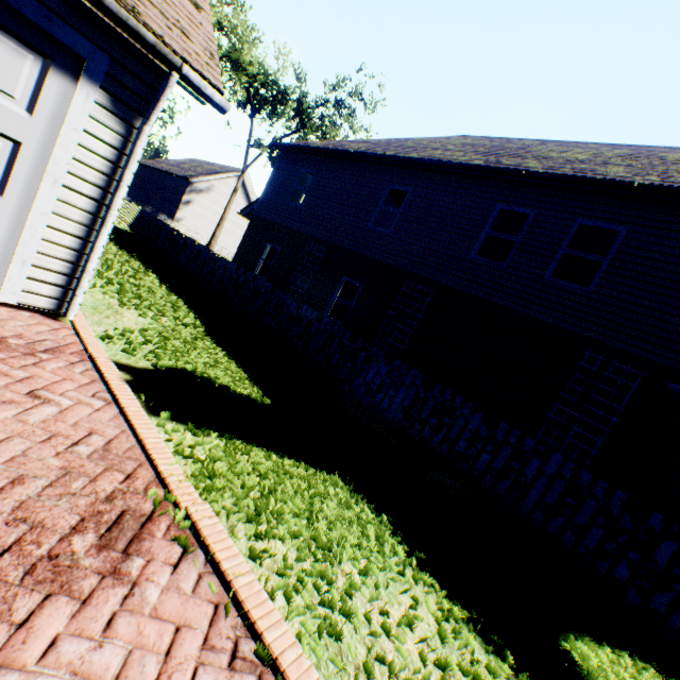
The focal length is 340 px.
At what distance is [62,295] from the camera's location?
4340mm

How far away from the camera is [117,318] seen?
520 centimetres

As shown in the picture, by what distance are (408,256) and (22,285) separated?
925 cm

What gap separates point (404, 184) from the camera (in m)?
11.5

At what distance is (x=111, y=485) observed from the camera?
2.48 metres

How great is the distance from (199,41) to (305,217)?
9773mm

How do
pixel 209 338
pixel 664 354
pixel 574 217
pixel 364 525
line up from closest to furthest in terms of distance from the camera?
pixel 364 525 → pixel 209 338 → pixel 664 354 → pixel 574 217

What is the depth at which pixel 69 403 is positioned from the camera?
10.1ft

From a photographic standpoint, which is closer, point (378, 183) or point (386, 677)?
point (386, 677)

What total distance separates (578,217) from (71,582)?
1053cm

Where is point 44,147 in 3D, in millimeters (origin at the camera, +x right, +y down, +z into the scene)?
(-3233, -2107, 3715)

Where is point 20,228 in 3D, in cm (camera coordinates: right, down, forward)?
(-362, -126, 386)

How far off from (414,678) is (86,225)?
5.48 metres

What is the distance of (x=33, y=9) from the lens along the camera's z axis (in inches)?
128

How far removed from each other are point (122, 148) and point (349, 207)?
9.54 meters

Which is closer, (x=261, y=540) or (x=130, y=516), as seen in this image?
(x=130, y=516)

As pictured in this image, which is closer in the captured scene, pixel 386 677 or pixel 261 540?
pixel 386 677

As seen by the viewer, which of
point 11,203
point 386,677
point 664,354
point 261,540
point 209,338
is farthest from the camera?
point 664,354

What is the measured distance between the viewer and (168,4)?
423 cm

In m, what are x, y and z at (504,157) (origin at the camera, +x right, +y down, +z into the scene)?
(5.17, -5.74, 10.71)

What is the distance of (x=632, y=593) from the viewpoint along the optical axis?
4320 mm

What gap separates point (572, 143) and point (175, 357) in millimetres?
15985

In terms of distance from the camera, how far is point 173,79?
3895 mm
